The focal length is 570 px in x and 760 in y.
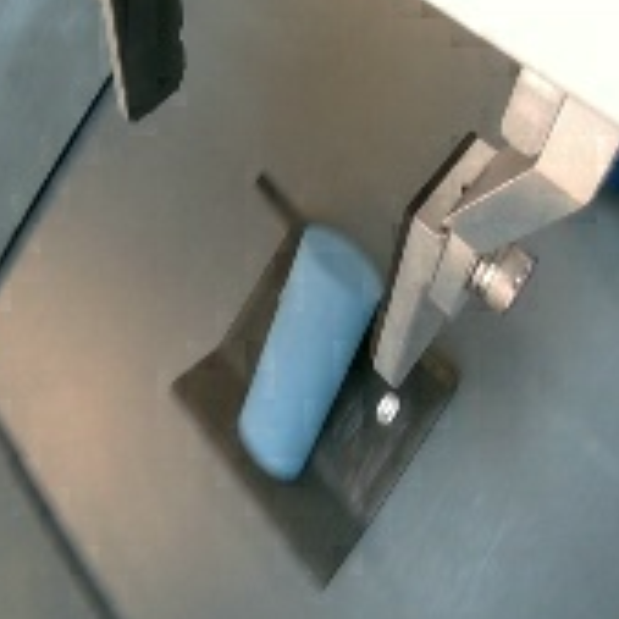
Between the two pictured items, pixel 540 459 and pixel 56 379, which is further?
pixel 56 379

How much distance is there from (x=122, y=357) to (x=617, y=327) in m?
0.29

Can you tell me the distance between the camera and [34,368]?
39.2cm

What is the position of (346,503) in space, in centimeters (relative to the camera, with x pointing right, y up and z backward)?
(2.0, -8.2, -32.5)

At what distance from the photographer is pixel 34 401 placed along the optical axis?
1.277 feet

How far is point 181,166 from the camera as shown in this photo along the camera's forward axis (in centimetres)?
38.4

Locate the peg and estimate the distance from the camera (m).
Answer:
(309, 357), 0.278 m

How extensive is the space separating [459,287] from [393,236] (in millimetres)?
239

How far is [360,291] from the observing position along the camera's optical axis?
0.865ft

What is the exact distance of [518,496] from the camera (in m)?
0.31

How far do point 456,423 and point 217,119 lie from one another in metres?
0.21

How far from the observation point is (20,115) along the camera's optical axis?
384mm

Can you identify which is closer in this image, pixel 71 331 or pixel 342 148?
pixel 342 148

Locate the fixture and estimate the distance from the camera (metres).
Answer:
[364, 466], 0.326 metres

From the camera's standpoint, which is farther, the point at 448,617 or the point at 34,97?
the point at 34,97

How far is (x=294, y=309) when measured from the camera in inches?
10.87

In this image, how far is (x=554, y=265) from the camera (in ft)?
1.06

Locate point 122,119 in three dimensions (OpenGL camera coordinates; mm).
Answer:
(-135, 104, -400)

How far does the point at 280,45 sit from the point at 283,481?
0.692ft
